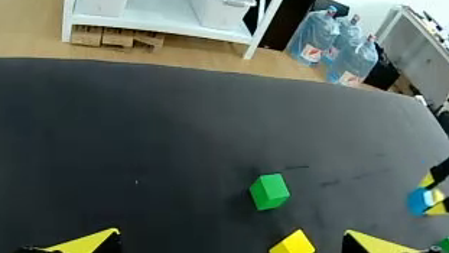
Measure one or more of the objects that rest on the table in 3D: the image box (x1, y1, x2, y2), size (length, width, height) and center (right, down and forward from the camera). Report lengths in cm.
1. green cube: [250, 173, 290, 211], [3.3, 3.0, 2.7], [4.9, 7.8, 33.8] cm

